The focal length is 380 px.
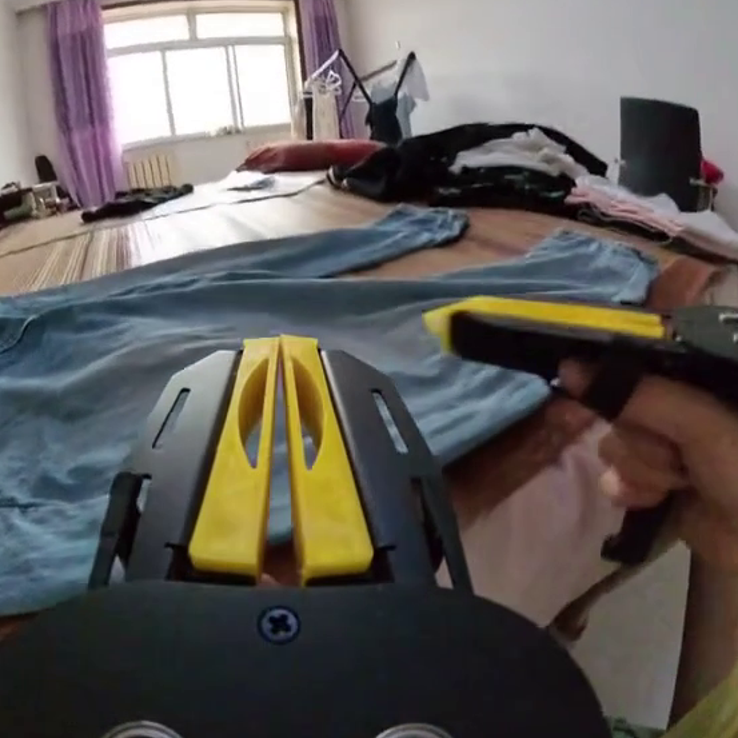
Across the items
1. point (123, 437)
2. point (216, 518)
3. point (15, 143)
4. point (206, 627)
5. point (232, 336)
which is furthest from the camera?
point (15, 143)

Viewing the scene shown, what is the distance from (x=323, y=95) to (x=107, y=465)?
3.88 metres

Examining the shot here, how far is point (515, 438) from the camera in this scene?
11.03 inches

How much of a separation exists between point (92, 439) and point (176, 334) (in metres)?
0.14

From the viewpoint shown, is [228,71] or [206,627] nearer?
[206,627]

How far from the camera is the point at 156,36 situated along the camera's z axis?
110.07 inches

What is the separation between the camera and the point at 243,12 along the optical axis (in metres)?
3.18

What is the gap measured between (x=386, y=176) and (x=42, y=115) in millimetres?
4335

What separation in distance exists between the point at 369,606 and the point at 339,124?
13.260ft

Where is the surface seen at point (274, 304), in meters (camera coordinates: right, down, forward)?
(-0.103, -0.070, 0.400)

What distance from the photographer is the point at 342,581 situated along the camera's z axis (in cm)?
6.7

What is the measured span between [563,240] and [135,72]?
482.7 centimetres

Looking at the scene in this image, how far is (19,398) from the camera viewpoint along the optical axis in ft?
0.77

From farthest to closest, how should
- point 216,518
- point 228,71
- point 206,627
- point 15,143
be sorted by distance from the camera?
point 228,71, point 15,143, point 216,518, point 206,627

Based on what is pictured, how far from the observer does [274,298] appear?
403 mm

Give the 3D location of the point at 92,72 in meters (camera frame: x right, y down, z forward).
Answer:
(-2.752, -3.198, 2.474)

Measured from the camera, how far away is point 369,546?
0.228ft

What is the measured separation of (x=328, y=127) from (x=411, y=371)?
12.152ft

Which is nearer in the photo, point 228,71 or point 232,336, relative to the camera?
point 232,336

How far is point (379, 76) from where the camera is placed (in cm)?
318.5

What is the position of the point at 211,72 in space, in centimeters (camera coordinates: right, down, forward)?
(-169.6, -357.2, 337.7)

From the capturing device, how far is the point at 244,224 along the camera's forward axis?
2.658ft

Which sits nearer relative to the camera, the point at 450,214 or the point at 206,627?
the point at 206,627
